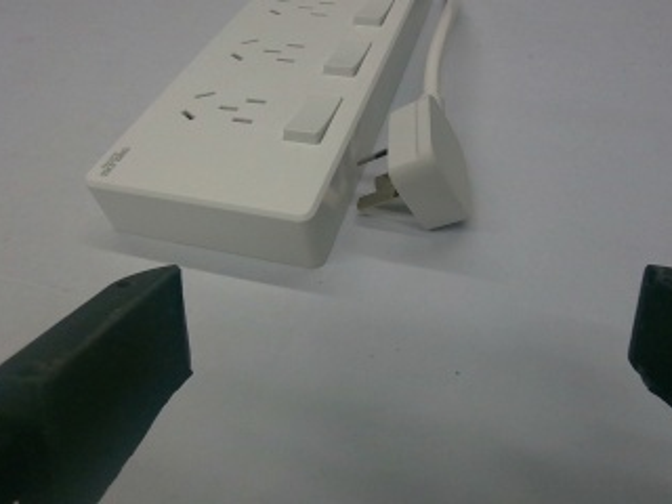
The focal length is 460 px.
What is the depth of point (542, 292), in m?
0.147
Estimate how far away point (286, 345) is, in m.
0.141
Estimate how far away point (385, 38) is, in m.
0.206
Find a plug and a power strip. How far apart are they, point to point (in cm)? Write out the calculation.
Plug: at (427, 166), depth ≈ 14.1 cm
Power strip: at (257, 116), depth ≈ 17.5 cm
Offset across the image ≈ 6.6 cm
Depth offset = 17.5 − 14.1 = 3.4 cm
Total distance = √(offset across the image² + depth offset²) = √(6.6² + 3.4²) = 7.4 cm
